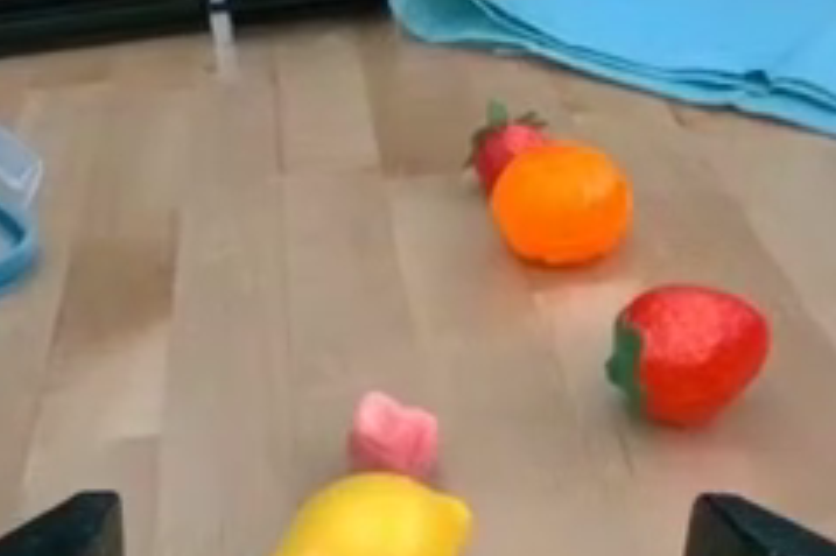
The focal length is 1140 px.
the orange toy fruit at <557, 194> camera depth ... 431 millimetres
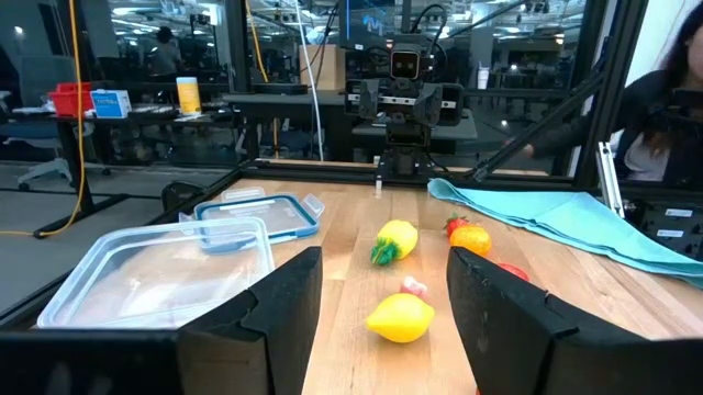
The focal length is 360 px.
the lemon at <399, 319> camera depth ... 314 millimetres
